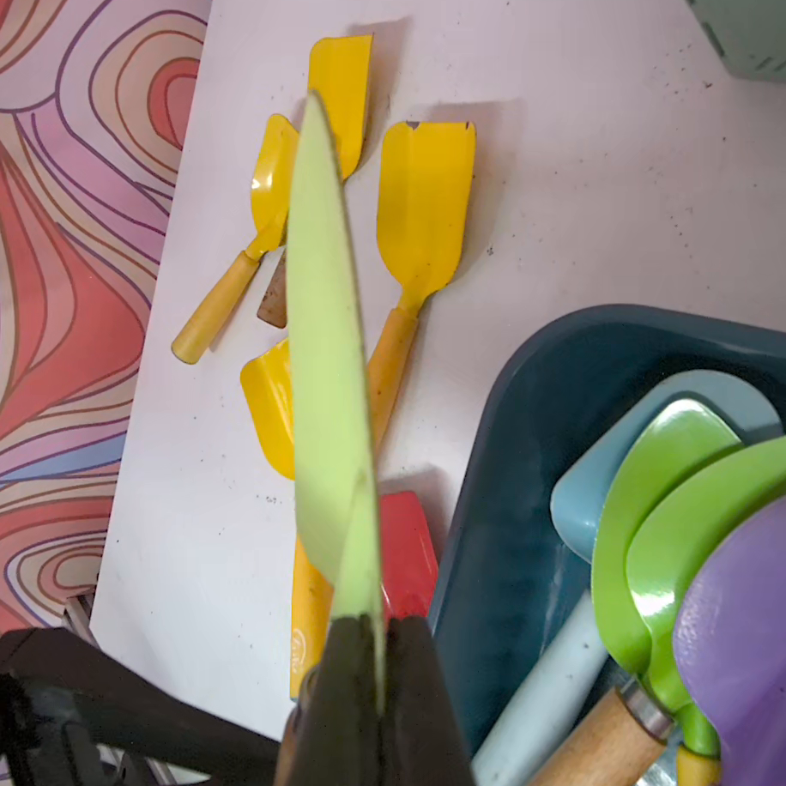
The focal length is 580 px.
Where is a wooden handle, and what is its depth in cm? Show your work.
Pixel: (204, 325)
Endpoints: (179, 358), (253, 259)
Size in pixels = sqrt((253 - 179)^2 + (358 - 259)^2) = 124 px
Physical size: about 10.0 cm
Depth = focal length * physical size / size in pixels = 580 * 10.0 / 124 = 46.8 cm
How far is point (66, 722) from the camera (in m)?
0.16
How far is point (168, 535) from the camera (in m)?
0.51
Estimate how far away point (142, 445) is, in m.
0.57
